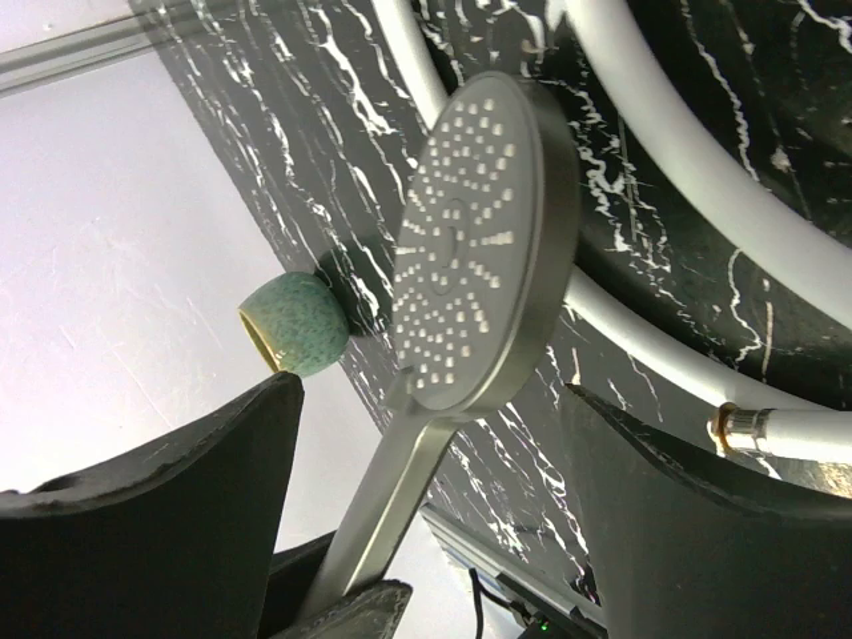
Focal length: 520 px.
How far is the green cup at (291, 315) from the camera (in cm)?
51.5
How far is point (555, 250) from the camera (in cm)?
13.6
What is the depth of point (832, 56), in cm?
11.5
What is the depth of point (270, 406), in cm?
12.6
